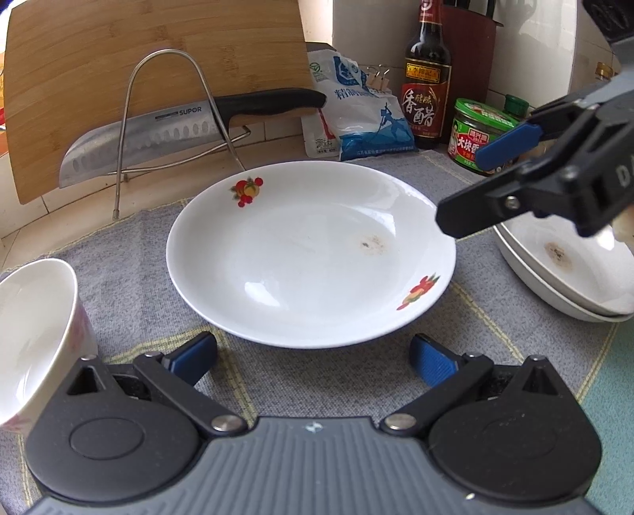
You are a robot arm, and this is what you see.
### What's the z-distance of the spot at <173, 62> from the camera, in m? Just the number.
0.220

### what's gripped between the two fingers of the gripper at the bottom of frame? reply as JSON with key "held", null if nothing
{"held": null}

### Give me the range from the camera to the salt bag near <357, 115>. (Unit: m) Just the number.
0.317

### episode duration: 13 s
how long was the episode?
The episode lasted 13 s.

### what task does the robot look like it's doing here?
It seems to be handling dishes on a kitchen counter, with two grippers around a white plate.

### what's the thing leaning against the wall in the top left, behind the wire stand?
It's a wooden cutting board.

